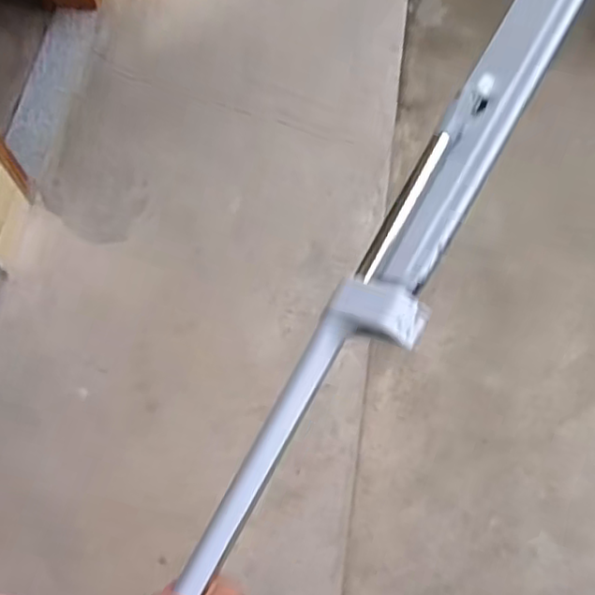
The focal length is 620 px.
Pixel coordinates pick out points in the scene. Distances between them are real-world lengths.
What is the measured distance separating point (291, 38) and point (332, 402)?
1.43 meters

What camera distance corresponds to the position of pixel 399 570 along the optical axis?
4.854ft

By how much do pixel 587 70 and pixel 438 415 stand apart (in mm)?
1381

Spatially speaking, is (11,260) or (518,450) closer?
(518,450)

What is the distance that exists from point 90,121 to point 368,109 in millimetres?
937

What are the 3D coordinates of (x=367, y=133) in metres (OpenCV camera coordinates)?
(0.234, -0.512, 2.135)

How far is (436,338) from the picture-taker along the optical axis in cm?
179.0

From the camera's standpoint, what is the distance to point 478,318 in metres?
1.82

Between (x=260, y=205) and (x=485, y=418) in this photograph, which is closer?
(x=485, y=418)

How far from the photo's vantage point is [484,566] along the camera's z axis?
147.4cm

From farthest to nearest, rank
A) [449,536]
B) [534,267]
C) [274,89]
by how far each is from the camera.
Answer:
1. [274,89]
2. [534,267]
3. [449,536]

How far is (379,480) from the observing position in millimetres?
1599

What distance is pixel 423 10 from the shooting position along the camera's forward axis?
2.59 metres

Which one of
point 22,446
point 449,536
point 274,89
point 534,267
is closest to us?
point 449,536

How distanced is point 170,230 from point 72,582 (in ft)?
3.51

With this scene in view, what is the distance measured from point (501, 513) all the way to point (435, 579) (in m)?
0.25

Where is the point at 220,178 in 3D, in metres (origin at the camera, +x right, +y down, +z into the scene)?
(-0.242, -0.362, 2.105)

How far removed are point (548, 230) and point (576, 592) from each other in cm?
104.3

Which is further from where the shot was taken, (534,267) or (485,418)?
(534,267)

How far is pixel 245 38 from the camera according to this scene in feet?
8.05

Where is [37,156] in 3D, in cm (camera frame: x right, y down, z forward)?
(-82.6, -43.0, 213.3)

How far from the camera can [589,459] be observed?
160.9 centimetres

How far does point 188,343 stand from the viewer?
1772mm
